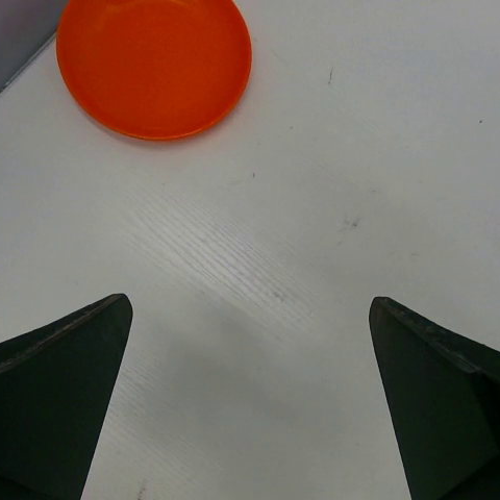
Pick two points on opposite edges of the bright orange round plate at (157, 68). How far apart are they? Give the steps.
Actual size ≈ 14.7 cm
Edges: (60, 69), (249, 69)
Size in the image = 249 - 60 = 189 px
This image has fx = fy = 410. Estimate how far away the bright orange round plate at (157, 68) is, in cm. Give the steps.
Depth = focal length × actual size / size in the image = 410 × 14.7 / 189 = 31.9 cm
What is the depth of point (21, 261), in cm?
30.4
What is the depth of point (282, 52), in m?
0.353
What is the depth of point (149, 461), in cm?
30.5
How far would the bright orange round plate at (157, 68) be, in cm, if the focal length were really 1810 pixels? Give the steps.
Depth = focal length × actual size / size in the image = 1810 × 14.7 / 189 = 140.8 cm
